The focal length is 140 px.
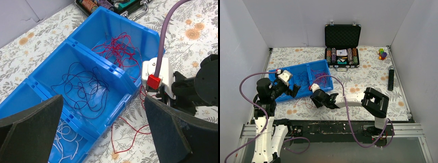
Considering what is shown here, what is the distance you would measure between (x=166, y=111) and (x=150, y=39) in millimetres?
325

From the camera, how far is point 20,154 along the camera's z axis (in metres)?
0.075

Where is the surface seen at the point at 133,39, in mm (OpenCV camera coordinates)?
(76, -131, 435)

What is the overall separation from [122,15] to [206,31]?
28.7 centimetres

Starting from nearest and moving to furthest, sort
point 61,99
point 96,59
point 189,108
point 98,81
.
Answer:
1. point 61,99
2. point 189,108
3. point 96,59
4. point 98,81

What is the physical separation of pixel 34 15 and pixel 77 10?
0.183m

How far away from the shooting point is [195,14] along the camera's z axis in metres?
0.510

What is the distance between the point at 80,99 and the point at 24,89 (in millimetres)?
156

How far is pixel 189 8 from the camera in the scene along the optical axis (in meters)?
0.525

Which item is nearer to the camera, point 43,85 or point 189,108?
point 189,108

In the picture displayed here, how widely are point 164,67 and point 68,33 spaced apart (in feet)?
1.447

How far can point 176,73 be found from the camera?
0.916 feet

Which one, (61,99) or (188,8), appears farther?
(188,8)

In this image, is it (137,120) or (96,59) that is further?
(137,120)

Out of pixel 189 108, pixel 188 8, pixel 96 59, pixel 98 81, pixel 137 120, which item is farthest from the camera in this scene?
pixel 188 8

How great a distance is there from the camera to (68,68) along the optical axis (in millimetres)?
453

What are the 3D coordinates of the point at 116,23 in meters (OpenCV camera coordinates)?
(0.024, -0.178, 0.429)

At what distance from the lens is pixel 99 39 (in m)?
0.506

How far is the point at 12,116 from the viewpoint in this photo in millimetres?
86

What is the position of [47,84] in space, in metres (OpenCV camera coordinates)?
(-0.186, 0.008, 0.414)

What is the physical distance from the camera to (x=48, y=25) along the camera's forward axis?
1.945 ft

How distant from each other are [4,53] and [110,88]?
47.8 cm

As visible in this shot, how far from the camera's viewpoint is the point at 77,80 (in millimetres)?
458
